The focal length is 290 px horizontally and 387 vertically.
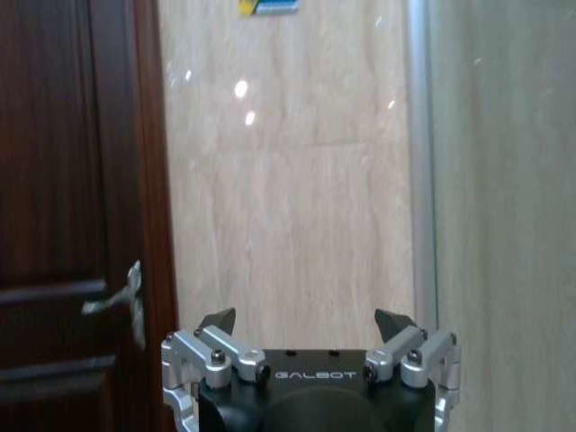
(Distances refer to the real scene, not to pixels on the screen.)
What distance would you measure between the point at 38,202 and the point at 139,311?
292 mm

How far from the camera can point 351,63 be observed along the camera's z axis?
59.7 cm

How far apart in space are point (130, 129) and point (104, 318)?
13.12 inches

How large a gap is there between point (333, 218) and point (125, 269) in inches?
19.05

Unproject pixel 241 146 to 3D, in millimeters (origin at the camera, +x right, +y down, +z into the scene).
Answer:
(-99, -111, 588)

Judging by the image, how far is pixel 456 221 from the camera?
1.960 feet

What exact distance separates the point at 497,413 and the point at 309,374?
0.705 metres

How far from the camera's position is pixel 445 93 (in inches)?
22.63

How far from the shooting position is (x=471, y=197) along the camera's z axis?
1.989 feet

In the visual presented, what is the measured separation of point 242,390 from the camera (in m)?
0.124

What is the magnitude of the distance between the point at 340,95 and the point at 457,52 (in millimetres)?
238

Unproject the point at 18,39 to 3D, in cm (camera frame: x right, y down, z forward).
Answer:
(-59.7, -29.5, 64.0)

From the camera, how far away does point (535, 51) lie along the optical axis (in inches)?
23.82

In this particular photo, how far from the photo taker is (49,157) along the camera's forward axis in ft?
2.148

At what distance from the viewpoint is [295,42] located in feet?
1.932

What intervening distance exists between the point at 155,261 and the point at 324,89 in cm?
42.2

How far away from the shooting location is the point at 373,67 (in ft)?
1.966

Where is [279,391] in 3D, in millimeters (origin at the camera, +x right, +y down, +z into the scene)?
(-5, 54, 123)
